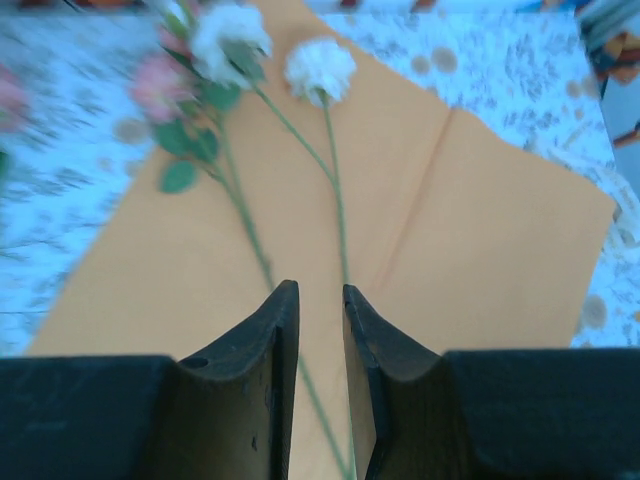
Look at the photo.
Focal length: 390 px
the white bloom located at (318, 67) physical width: 72 millimetres
the paper located at (476, 237) depth value: 494 millimetres
